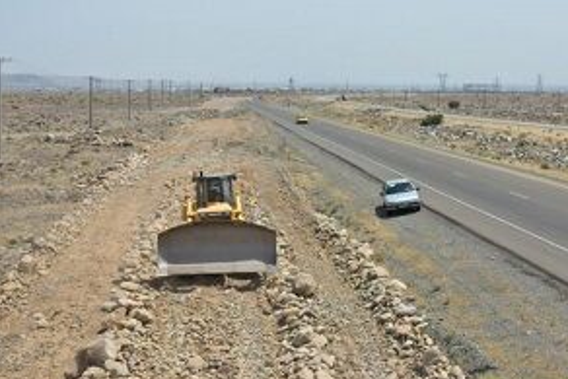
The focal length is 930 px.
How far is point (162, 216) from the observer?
106ft

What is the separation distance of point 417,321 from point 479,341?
2.00 m

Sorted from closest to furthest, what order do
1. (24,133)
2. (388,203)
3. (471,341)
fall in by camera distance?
(471,341) → (388,203) → (24,133)

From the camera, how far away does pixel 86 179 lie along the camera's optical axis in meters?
44.5

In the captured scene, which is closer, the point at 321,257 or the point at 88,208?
the point at 321,257

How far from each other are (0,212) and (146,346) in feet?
62.7

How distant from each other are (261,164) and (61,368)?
3597 cm

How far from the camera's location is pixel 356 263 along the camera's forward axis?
2594 cm

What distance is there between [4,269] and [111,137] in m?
48.8

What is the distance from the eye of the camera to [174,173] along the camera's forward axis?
46.6 metres

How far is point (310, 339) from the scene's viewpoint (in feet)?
57.9

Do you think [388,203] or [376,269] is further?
[388,203]

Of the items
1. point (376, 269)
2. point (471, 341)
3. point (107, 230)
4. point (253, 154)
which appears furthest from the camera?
point (253, 154)

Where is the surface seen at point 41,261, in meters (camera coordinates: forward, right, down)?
(25.25, -6.44, 1.91)

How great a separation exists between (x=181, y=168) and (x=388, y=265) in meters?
24.7

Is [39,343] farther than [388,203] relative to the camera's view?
No

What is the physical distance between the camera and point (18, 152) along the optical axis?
2258 inches

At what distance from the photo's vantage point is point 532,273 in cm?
2376

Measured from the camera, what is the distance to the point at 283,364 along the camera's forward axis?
1678cm

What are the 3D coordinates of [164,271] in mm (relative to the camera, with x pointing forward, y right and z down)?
(22221, -2815, 1930)

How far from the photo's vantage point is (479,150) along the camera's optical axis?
69.5 m

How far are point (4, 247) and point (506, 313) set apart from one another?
15342 millimetres

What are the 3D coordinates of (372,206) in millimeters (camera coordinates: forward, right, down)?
(38184, 3672, 725)
